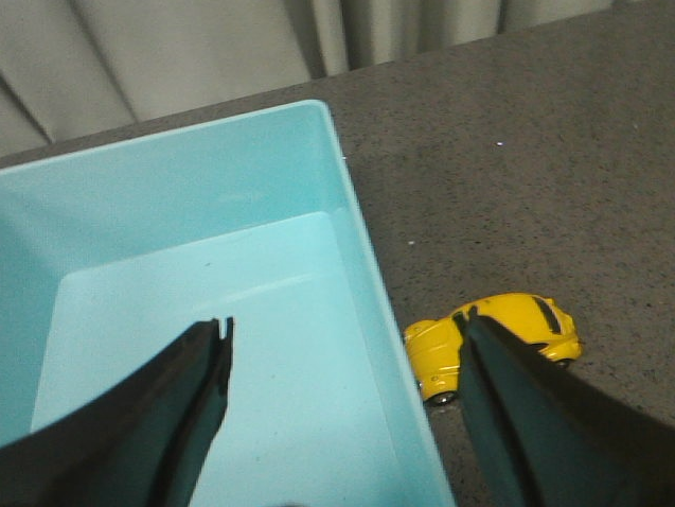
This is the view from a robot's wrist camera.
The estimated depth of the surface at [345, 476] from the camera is 293 millimeters.
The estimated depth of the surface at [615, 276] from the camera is 354 millimeters.
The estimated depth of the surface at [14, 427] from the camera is 317 millimeters.
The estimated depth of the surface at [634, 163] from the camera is 418 millimeters.
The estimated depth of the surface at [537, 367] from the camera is 88 millimeters.
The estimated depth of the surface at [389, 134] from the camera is 481 millimeters.
